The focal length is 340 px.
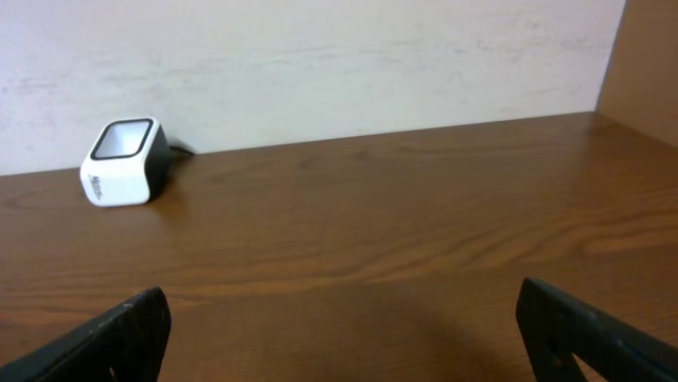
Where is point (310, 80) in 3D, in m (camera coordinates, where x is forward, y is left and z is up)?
(0.565, 0.041, 0.179)

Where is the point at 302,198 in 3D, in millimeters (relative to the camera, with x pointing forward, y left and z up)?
(451, 44, -12)

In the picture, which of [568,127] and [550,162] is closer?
[550,162]

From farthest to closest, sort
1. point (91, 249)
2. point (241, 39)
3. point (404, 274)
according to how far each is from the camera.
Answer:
point (241, 39)
point (91, 249)
point (404, 274)

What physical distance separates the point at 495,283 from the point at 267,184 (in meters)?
0.318

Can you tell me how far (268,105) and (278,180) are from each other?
0.510ft

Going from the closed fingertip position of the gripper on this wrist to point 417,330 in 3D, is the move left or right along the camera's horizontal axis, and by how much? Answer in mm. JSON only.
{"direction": "right", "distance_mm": 65}

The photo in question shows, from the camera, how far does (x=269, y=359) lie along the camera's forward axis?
0.260 m

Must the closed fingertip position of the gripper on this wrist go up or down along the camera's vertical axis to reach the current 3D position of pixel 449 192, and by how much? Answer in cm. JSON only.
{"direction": "up", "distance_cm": 3.1}

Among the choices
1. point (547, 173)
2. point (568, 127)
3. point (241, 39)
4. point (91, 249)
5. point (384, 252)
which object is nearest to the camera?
point (384, 252)

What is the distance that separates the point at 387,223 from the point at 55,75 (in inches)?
21.64

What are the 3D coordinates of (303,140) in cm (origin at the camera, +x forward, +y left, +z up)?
(61.5, 5.8, 8.7)

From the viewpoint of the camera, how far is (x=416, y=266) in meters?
0.332

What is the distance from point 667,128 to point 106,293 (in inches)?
30.25

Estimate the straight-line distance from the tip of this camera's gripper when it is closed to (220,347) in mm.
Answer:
218

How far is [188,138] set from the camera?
592 mm

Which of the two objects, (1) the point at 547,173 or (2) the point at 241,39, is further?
(2) the point at 241,39

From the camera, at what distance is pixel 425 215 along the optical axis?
0.399 metres

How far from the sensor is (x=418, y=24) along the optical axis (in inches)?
21.24

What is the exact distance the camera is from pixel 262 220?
0.418 m

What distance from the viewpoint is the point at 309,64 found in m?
0.552

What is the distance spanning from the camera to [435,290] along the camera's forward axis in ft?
0.998

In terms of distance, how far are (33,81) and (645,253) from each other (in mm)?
819

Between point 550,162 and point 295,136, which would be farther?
point 295,136

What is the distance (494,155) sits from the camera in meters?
0.514

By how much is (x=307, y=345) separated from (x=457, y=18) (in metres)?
0.524

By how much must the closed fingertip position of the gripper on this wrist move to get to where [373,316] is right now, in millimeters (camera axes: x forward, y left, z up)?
(191, -32, -71)
